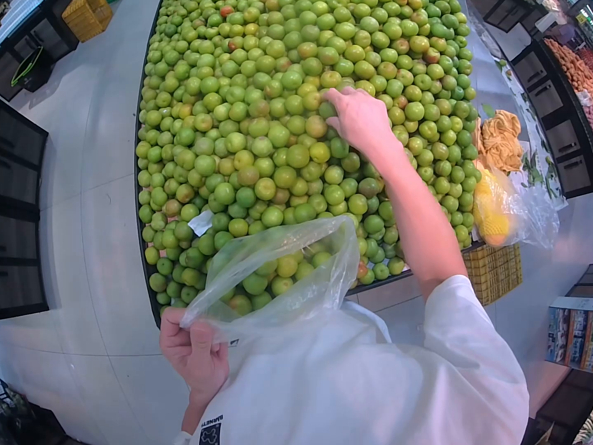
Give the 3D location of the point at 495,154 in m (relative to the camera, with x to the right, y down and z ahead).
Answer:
(0.539, -0.189, 0.513)

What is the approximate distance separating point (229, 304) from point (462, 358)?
33.6 centimetres

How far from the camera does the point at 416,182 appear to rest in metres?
0.313

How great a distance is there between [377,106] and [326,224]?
193 millimetres

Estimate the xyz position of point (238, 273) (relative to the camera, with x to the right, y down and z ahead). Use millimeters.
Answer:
(-59, 52, 249)

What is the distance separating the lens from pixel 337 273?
1.131 ft

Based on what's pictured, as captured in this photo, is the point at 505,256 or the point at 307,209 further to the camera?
the point at 505,256

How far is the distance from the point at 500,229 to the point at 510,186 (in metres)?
0.114

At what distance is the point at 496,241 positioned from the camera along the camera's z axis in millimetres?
485

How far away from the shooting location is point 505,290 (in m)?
0.948

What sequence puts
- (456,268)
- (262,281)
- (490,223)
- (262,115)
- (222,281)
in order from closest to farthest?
(222,281) < (456,268) < (262,281) < (262,115) < (490,223)

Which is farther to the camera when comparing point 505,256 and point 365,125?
point 505,256

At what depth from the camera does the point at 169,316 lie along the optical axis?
9.03 inches

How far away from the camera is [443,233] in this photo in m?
0.307

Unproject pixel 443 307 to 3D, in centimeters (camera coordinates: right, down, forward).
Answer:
(18.3, 10.6, 26.3)

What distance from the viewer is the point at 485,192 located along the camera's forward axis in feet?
1.682

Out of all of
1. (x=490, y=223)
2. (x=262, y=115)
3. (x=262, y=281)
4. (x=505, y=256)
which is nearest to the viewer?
(x=262, y=281)

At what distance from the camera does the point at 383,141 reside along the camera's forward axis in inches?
12.52

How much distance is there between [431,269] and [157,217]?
517 mm

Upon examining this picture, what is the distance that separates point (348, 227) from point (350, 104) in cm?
17.4

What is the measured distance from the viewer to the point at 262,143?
42.8 centimetres

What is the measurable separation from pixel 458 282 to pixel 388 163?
0.619ft

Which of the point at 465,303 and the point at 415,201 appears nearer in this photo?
the point at 465,303
